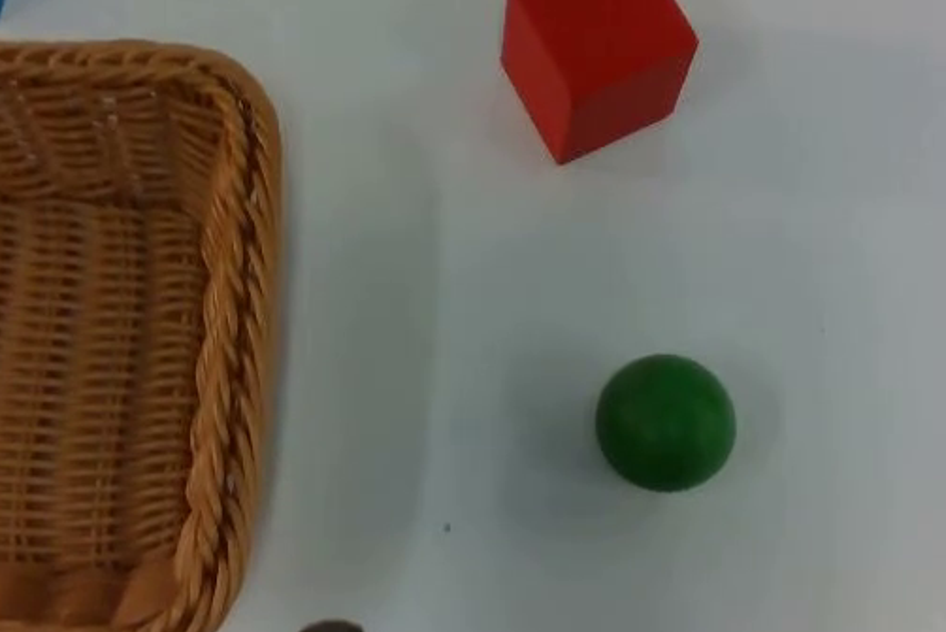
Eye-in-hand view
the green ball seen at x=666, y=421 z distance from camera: 35.2 cm
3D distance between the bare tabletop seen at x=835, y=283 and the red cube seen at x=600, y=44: 11.9 cm
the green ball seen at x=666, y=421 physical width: 4.3 cm
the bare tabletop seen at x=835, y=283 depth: 40.7 cm
